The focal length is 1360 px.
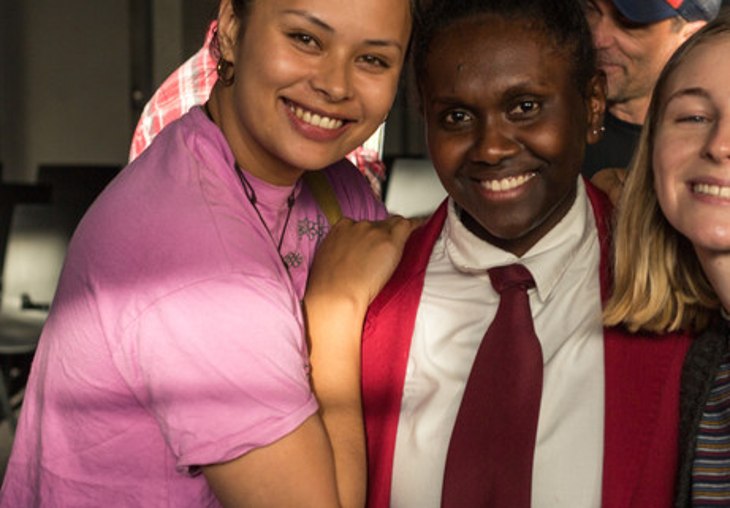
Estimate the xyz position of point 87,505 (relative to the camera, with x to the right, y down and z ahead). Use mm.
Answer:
(-277, 253, 1383)

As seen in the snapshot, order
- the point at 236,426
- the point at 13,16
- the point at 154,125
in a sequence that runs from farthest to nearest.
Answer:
1. the point at 13,16
2. the point at 154,125
3. the point at 236,426

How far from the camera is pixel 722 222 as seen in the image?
4.27 ft

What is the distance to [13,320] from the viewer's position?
6012mm

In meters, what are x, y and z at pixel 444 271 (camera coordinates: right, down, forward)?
(0.09, 0.02, 1.51)

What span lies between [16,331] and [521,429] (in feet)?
15.6

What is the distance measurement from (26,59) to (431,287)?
35.7 feet

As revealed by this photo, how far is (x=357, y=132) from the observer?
1.44m

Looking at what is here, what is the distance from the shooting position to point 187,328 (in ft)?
4.27

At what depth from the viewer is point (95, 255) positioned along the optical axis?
135 cm

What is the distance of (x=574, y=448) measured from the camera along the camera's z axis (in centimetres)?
139

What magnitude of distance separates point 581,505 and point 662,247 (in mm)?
283

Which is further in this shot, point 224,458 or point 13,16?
point 13,16

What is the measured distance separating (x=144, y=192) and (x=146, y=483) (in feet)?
0.95

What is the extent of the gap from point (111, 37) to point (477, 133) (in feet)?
35.5

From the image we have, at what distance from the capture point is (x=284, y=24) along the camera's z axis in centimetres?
139

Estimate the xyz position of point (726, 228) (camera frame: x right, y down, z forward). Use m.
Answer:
(0.35, -0.03, 1.30)

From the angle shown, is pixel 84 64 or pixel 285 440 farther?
pixel 84 64

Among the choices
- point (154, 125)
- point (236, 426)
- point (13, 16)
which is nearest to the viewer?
point (236, 426)

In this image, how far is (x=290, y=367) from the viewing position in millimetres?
1316

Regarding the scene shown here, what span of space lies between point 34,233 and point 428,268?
15.4ft

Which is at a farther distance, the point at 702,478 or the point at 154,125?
the point at 154,125

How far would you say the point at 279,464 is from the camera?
1.29 m
